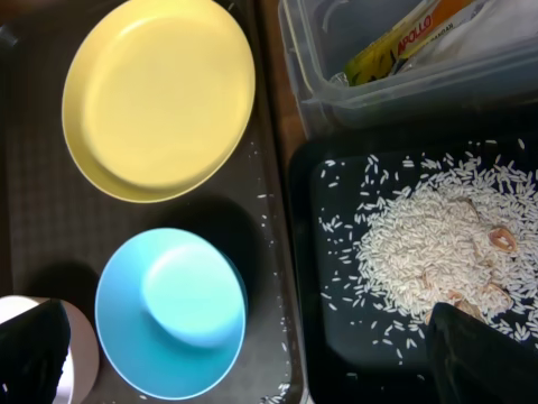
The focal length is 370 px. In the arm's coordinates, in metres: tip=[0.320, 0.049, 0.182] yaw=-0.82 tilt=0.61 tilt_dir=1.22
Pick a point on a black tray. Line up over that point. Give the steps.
Black tray: at (354, 370)
Where the gripper would land: (320, 273)
Error right in the image ≈ 0.024 m
Error up in the image ≈ -0.069 m
Image right, in the arm's axes = (cos(yaw), sin(yaw)) = (cos(-0.82), sin(-0.82)) = (0.682, -0.731)
Image up, in the arm's axes = (-sin(yaw), cos(yaw)) = (0.731, 0.682)
Move = error right * image right + error up * image up = 0.024 * (0.682, -0.731) + (-0.069) * (0.731, 0.682) = (-0.034, -0.065) m
Goal = tip + move = (0.320, 0.049) + (-0.034, -0.065) = (0.286, -0.016) m
Distance to move = sqrt((-0.034)^2 + (-0.065)^2) = 0.073 m
Lined up before moving (within 0.02 m)? 0.073 >= 0.02, so no
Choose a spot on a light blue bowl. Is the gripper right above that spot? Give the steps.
Light blue bowl: at (170, 304)
Where the gripper would land: (320, 273)
Error right in the image ≈ -0.123 m
Error up in the image ≈ -0.029 m
Image right, in the arm's axes = (cos(yaw), sin(yaw)) = (cos(-0.82), sin(-0.82)) = (0.682, -0.731)
Image up, in the arm's axes = (-sin(yaw), cos(yaw)) = (0.731, 0.682)
Move = error right * image right + error up * image up = -0.123 * (0.682, -0.731) + (-0.029) * (0.731, 0.682) = (-0.105, 0.070) m
Goal = tip + move = (0.320, 0.049) + (-0.105, 0.070) = (0.215, 0.119) m
Distance to move = sqrt((-0.105)^2 + 0.070^2) = 0.126 m
Lined up (within 0.02 m)? 0.126 >= 0.02, so no
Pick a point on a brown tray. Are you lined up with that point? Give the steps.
Brown tray: at (61, 226)
Where the gripper would land: (320, 273)
Error right in the image ≈ -0.243 m
Error up in the image ≈ 0.038 m
Image right, in the arm's axes = (cos(yaw), sin(yaw)) = (cos(-0.82), sin(-0.82)) = (0.682, -0.731)
Image up, in the arm's axes = (-sin(yaw), cos(yaw)) = (0.731, 0.682)
Move = error right * image right + error up * image up = -0.243 * (0.682, -0.731) + 0.038 * (0.731, 0.682) = (-0.138, 0.204) m
Goal = tip + move = (0.320, 0.049) + (-0.138, 0.204) = (0.182, 0.253) m
Distance to move = sqrt((-0.138)^2 + 0.204^2) = 0.246 m
Lined up (within 0.02 m)? 0.246 >= 0.02, so no
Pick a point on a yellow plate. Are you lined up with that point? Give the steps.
Yellow plate: at (158, 95)
Where the gripper would land: (320, 273)
Error right in the image ≈ -0.139 m
Error up in the image ≈ 0.153 m
Image right, in the arm's axes = (cos(yaw), sin(yaw)) = (cos(-0.82), sin(-0.82)) = (0.682, -0.731)
Image up, in the arm's axes = (-sin(yaw), cos(yaw)) = (0.731, 0.682)
Move = error right * image right + error up * image up = -0.139 * (0.682, -0.731) + 0.153 * (0.731, 0.682) = (0.017, 0.206) m
Goal = tip + move = (0.320, 0.049) + (0.017, 0.206) = (0.337, 0.255) m
Distance to move = sqrt(0.017^2 + 0.206^2) = 0.207 m
Lined up (within 0.02 m)? 0.207 >= 0.02, so no
